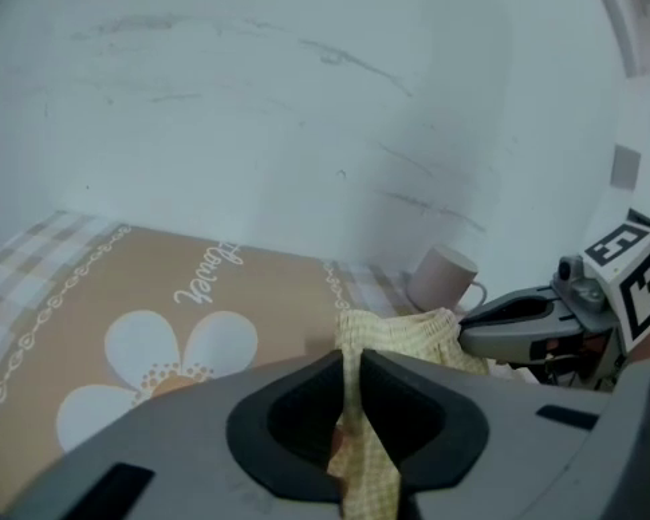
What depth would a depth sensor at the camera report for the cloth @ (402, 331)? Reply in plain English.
It's 0.143 metres away.
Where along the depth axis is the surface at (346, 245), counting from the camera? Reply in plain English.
Roughly 0.330 metres.
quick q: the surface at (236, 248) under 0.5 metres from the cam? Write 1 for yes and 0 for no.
1
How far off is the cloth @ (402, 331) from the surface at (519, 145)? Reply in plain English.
That's roughly 0.471 metres.
